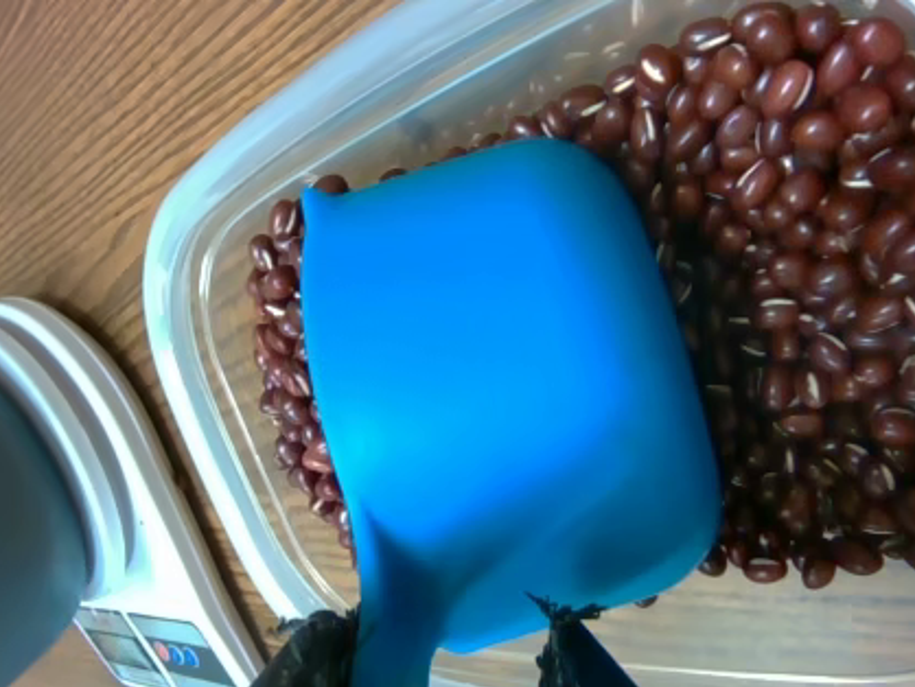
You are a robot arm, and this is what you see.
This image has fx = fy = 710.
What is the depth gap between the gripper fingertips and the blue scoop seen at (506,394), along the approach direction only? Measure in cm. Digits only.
1.1

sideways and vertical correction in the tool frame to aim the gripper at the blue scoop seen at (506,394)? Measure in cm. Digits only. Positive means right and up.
0.6, 3.3

